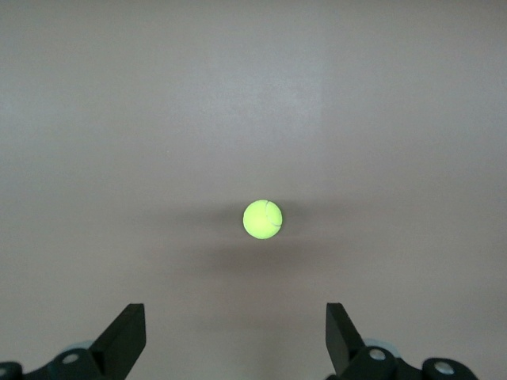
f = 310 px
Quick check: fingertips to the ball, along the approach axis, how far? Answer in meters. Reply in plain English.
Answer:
I'd say 0.322 metres.
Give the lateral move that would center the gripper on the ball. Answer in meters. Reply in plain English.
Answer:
That's 0.019 metres to the right.
